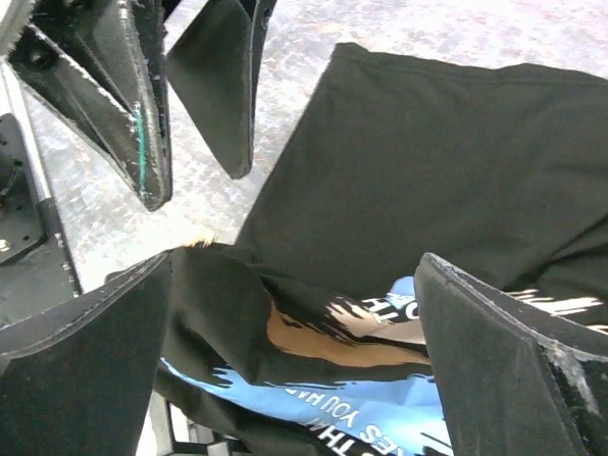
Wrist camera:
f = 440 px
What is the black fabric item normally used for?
Wearing as clothing

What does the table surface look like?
It is light grey with a mottled, speckled pattern.

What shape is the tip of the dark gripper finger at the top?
It tapers to a narrow, blunt point.

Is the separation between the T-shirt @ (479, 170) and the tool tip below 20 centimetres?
no

